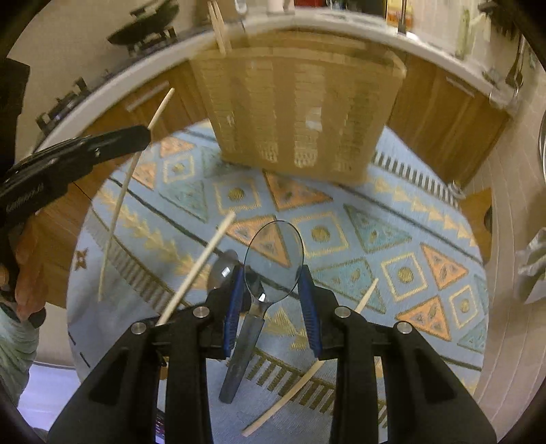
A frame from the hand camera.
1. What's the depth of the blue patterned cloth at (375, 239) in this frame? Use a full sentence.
The camera sees the blue patterned cloth at (375, 239) at a depth of 20.8 cm.
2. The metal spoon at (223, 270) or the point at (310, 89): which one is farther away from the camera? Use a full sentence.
Between the metal spoon at (223, 270) and the point at (310, 89), the more distant from the lens is the metal spoon at (223, 270).
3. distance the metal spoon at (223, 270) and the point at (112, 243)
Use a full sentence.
In the real scene, the metal spoon at (223, 270) and the point at (112, 243) are separated by 17.5 cm, point to point.
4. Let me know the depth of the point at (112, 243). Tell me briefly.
The scene depth at the point at (112, 243) is 22.7 cm.
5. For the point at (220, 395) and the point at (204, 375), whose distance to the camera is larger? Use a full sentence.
In this photo, of the point at (220, 395) and the point at (204, 375), the more distant one is the point at (220, 395).
